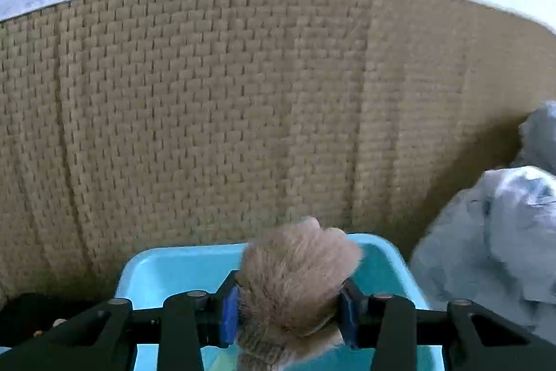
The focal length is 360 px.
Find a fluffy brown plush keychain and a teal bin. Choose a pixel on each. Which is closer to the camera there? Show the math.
Fluffy brown plush keychain: pixel (293, 272), depth ≈ 13.3 cm
Teal bin: pixel (156, 274), depth ≈ 32.9 cm
Comparison: 13.3 < 32.9
Closer: fluffy brown plush keychain
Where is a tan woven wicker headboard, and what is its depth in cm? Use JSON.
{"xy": [112, 125], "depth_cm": 34.9}
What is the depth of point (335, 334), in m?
0.131
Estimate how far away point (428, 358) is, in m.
0.240
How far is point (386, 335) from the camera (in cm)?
8.1
